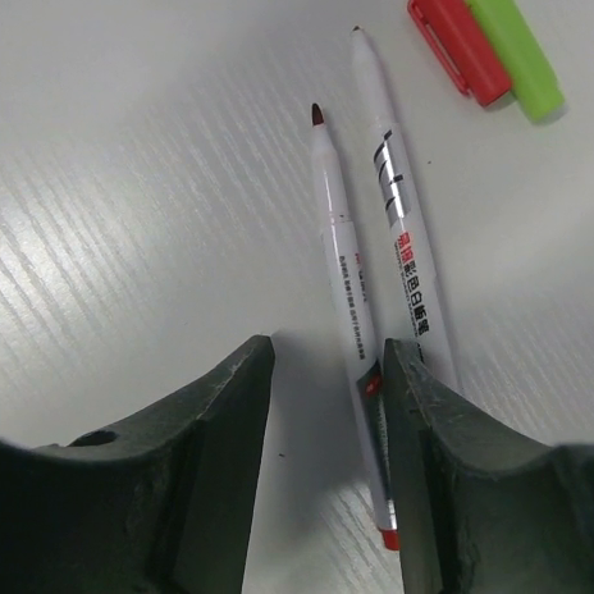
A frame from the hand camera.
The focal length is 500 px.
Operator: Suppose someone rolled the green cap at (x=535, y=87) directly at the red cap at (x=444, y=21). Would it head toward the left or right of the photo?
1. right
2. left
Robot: 2
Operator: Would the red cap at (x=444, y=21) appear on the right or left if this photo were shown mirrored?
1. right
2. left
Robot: 2
